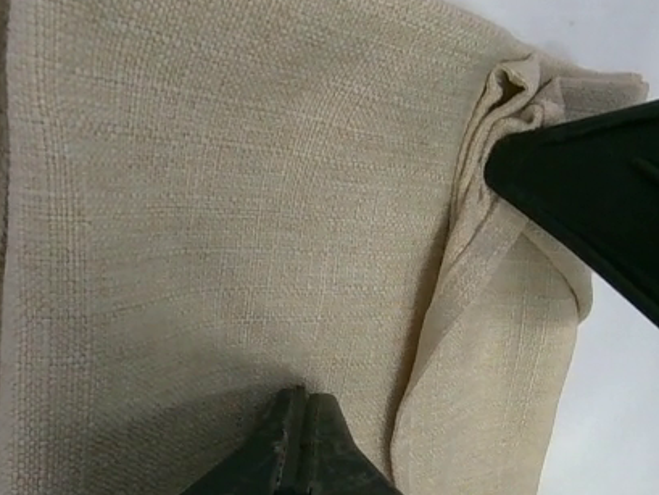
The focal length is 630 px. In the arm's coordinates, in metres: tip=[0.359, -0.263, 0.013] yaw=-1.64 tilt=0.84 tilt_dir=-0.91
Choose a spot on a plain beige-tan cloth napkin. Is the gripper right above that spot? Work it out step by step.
Plain beige-tan cloth napkin: pixel (210, 199)
Going straight down, the gripper lands at: (302, 399)
Gap right in the image ~ -0.021 m
Gap up in the image ~ 0.050 m
Image right, in the arm's axes = (cos(yaw), sin(yaw)) = (cos(-1.64), sin(-1.64)) = (-0.069, -0.998)
Image up, in the arm's axes = (-sin(yaw), cos(yaw)) = (0.998, -0.069)
Move = gap right * image right + gap up * image up = -0.021 * (-0.069, -0.998) + 0.050 * (0.998, -0.069) = (0.051, 0.018) m
Target = tip + move = (0.359, -0.263) + (0.051, 0.018) = (0.410, -0.245) m
Length of the move = sqrt(0.051**2 + 0.018**2) = 0.054 m
Lined up (within 0.02 m)? 0.054 >= 0.02, so no
